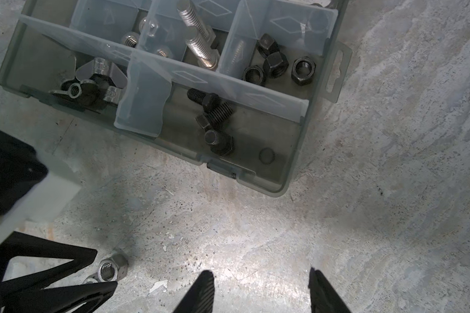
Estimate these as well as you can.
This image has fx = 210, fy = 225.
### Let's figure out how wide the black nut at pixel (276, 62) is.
0.022 m

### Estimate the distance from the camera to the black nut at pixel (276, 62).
0.187 m

